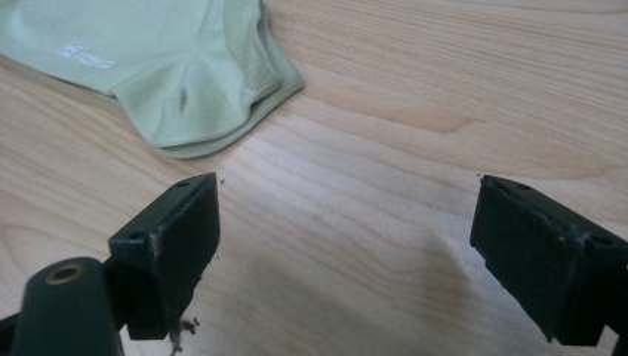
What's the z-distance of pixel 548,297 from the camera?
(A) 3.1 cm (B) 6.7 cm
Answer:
B
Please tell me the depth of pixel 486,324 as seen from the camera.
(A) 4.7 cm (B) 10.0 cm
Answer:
B
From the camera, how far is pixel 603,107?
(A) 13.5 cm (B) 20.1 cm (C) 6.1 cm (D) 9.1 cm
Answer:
A
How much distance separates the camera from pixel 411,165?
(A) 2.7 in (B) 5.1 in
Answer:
B
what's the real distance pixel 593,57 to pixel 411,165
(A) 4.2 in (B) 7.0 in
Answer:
A
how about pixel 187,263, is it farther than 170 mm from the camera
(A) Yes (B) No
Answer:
B
